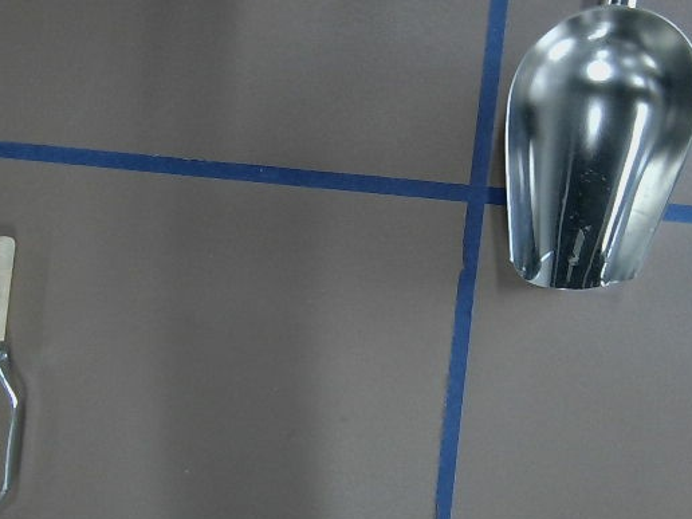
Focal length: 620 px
In this photo, does the surface at column 494, row 392 lie less than 100 mm from the point the shot was taken from? (yes/no)
no
Estimate how far from the lens the surface at column 16, row 251 is. Measure in mm.
Around 364 mm.
Straight-line distance, the surface at column 653, row 146 to the surface at column 250, row 191 (mm)?
Best guess: 220 mm.
How far is the surface at column 588, row 335 away from the surface at column 16, row 251 (mm)?
My estimate is 335 mm.
